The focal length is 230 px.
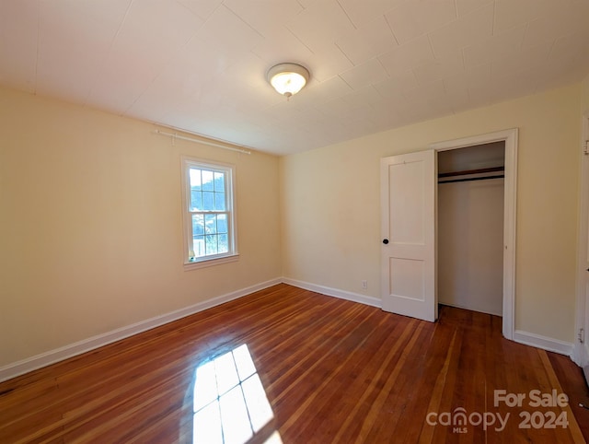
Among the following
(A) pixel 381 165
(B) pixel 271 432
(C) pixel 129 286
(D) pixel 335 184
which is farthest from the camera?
(D) pixel 335 184

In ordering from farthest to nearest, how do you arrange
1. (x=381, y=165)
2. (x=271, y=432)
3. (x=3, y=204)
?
(x=381, y=165) → (x=3, y=204) → (x=271, y=432)

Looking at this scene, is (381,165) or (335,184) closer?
(381,165)

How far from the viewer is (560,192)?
2199mm

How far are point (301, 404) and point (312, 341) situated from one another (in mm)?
859

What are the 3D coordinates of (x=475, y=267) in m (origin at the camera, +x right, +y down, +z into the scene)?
(2.47, 0.62, 3.19)

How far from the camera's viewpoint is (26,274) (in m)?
2.12

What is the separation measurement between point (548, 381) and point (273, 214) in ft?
12.8

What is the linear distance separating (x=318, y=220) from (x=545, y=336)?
2954 mm

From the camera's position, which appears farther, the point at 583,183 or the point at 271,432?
the point at 583,183

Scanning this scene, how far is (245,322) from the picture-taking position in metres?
2.98

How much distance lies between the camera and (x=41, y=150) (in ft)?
7.18

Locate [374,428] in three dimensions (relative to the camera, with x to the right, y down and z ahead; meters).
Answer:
(0.51, 1.32, 1.49)

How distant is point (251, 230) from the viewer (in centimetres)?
414

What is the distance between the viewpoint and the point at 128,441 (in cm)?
144

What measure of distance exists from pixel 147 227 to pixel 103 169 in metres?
0.78

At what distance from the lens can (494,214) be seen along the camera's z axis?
3.02 m

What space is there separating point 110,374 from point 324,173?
3.59 meters

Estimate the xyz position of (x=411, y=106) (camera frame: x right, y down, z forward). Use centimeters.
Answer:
(126, -124, 251)

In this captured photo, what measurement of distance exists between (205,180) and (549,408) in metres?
4.15

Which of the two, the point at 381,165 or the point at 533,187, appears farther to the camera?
the point at 381,165

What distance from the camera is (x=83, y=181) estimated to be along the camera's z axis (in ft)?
7.93

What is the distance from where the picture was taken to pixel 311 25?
1.41 m
